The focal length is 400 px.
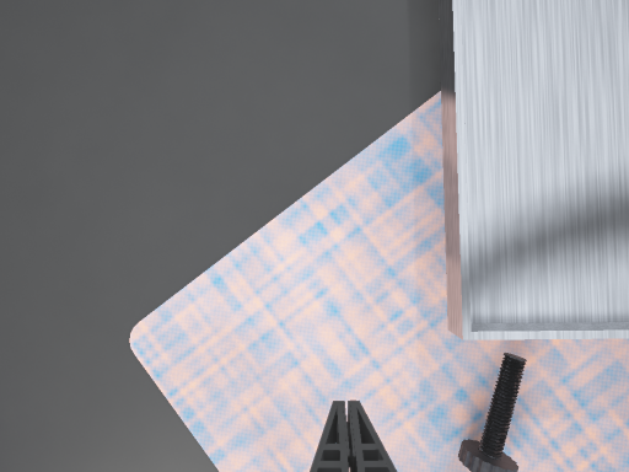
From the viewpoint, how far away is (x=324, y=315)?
0.196m

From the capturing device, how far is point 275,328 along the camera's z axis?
0.196 metres

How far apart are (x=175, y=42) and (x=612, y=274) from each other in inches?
9.49

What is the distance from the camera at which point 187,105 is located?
0.203 metres

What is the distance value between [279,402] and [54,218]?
145mm

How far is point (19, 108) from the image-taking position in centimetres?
20.5

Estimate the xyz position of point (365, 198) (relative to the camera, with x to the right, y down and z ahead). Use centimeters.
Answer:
(2.5, -1.8, 19.7)

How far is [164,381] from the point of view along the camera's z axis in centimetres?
19.7

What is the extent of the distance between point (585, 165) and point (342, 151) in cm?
11.6

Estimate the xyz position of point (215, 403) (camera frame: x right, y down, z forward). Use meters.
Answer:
(-0.048, 0.082, 0.196)

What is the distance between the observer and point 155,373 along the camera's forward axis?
0.198 metres

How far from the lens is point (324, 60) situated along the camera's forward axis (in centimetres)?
20.1

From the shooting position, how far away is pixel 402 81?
0.654 feet

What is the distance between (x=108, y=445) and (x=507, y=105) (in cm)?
25.5

